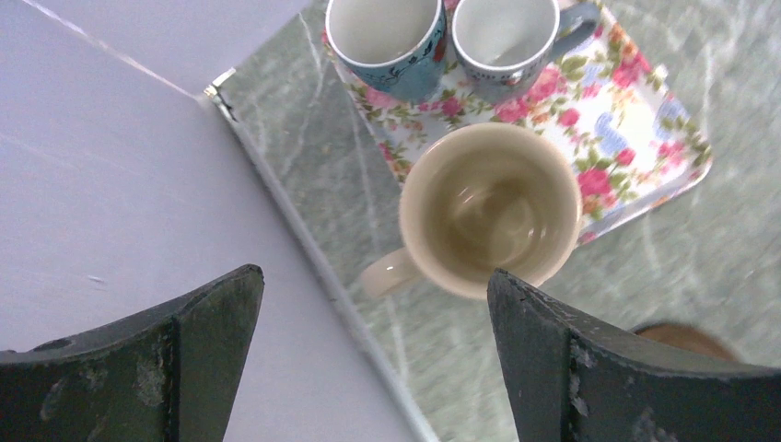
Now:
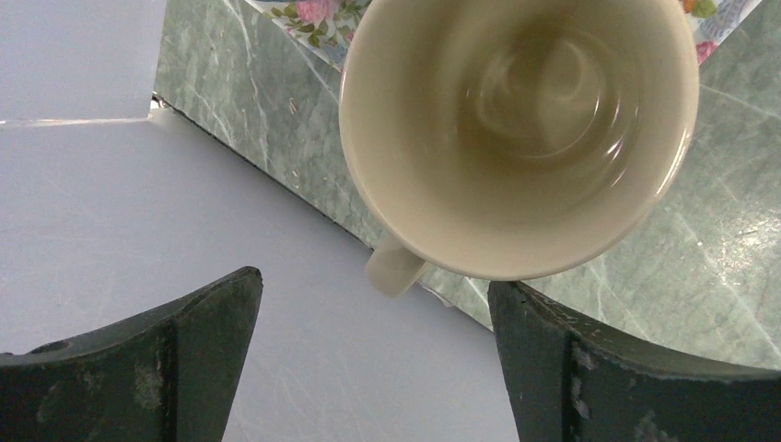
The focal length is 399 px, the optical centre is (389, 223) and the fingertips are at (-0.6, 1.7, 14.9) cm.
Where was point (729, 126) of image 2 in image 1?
[589, 288]
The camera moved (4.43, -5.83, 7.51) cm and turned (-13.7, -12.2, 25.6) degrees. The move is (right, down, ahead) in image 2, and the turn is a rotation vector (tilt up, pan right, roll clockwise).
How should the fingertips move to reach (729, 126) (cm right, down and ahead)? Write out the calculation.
Match in image 1: (589, 288)
Lens distortion: small
Corrected for the turn = (589, 288) rotated by (13.7, 12.2, -25.6) degrees = (700, 68)
Parallax in y = 68 − 126 = -58 px
Pixels from centre = 68 − 223 = -155 px
Depth = (focal length × move down − pixels from centre × move ahead) ÷ parallax = (399 × (-5.83) − (-155) × 7.51) ÷ (-58) = (-2326.17 − (-1164.05)) ÷ (-58) = -1162.12 ÷ (-58) = 20.0 cm
Right of the camera ≈ 17.3 cm
Down from the camera ≈ -5.0 cm
From the fingertips = (right, down, depth) − fingertips = (17.3, -5.0, 20.0) − (-0.6, 1.7, 14.9) = (17.9, -6.7, 5.1) cm
If I closed now, would that point be between the fingertips? no
